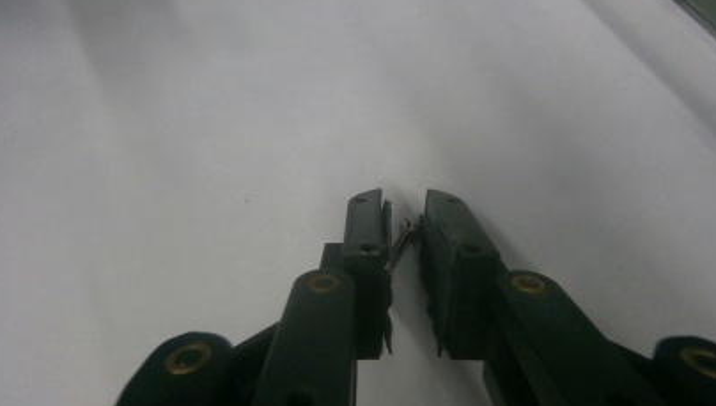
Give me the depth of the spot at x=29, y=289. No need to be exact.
about 5 in
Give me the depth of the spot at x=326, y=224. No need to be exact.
about 5 in
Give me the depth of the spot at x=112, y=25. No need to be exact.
about 6 in
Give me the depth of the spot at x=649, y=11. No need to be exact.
about 4 in
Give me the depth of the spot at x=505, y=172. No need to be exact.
about 4 in
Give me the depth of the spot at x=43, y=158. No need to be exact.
about 6 in
